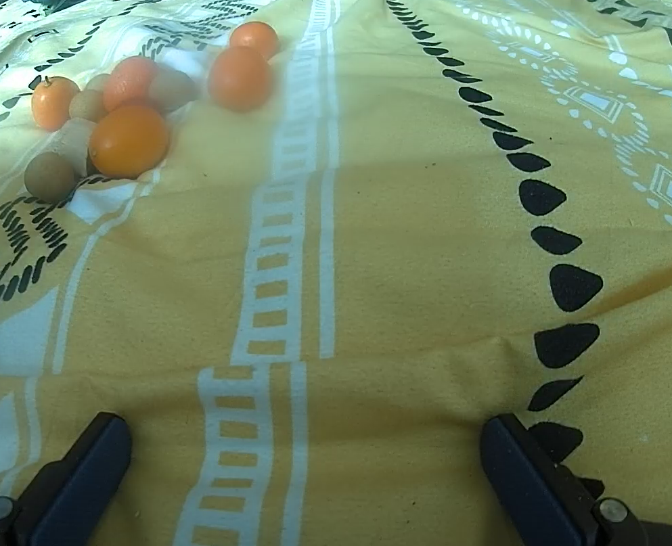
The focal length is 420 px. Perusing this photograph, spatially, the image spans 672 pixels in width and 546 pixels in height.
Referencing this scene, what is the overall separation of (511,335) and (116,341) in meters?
0.111

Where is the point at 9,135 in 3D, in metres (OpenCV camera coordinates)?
(-0.216, -0.099, 0.204)

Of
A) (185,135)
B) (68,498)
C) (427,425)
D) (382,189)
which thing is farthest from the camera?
(185,135)

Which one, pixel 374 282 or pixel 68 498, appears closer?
pixel 68 498

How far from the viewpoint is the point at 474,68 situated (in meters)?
0.227

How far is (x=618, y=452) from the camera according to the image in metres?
0.084

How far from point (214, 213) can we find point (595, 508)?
140 millimetres

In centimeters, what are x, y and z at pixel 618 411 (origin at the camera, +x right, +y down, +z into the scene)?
(8.0, 3.6, 9.1)

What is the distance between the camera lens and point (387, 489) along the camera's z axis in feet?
0.283

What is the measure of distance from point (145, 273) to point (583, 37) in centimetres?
44.2

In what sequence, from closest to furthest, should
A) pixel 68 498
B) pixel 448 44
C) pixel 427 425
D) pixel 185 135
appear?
pixel 68 498 → pixel 427 425 → pixel 185 135 → pixel 448 44

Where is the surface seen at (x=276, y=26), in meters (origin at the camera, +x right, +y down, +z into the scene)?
(-0.046, -0.212, 0.308)

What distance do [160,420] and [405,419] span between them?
6.2cm

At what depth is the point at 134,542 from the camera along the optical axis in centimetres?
7.3

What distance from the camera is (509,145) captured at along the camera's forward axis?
150 millimetres

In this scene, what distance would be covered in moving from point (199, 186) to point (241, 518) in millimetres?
126

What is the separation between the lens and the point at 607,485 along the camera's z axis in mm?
80

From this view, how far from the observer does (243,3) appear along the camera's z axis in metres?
0.376

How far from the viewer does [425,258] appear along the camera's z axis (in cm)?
12.0

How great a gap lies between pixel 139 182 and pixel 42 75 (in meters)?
0.215

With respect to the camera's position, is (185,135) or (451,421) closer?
(451,421)

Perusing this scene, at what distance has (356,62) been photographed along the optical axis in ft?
0.721

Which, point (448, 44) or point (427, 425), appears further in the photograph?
point (448, 44)
